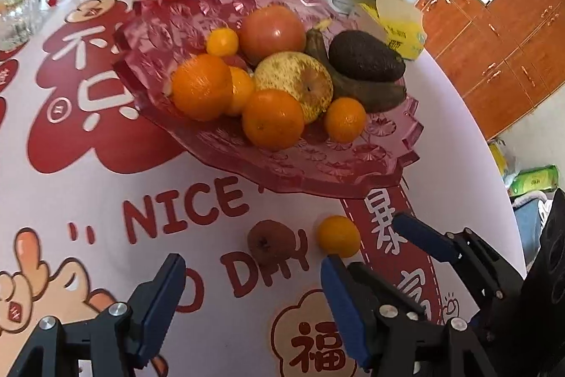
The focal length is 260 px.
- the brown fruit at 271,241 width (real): 3.2cm
